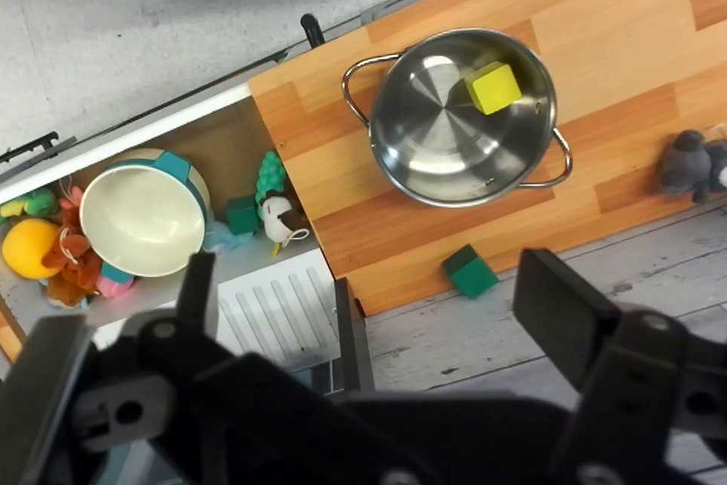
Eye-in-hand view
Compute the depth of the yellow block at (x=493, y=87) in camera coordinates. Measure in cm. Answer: Estimated at 42.9 centimetres.
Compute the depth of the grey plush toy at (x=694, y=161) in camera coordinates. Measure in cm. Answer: Estimated at 43.9 centimetres.
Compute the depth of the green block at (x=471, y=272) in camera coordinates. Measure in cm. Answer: Estimated at 49.5 centimetres.
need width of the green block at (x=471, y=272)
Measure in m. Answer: Maybe 0.043 metres.
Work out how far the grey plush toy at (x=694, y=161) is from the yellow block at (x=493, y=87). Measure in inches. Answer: Straight line: 6.8 inches.
